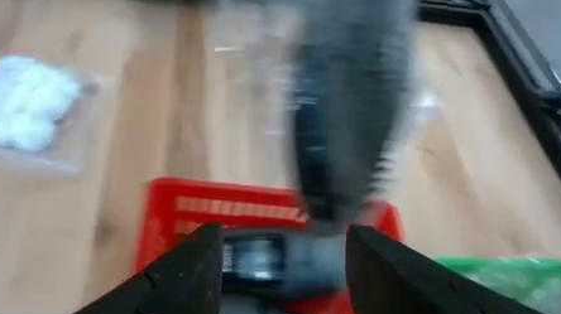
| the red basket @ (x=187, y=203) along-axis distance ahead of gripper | 133mm |
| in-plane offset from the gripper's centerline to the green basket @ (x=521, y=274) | Right: 156mm / down: 92mm |
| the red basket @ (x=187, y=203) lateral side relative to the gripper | Left |
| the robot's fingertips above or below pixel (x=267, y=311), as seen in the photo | Above |
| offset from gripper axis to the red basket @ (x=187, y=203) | Left: 47mm / down: 55mm |
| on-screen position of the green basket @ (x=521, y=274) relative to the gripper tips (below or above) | Below |
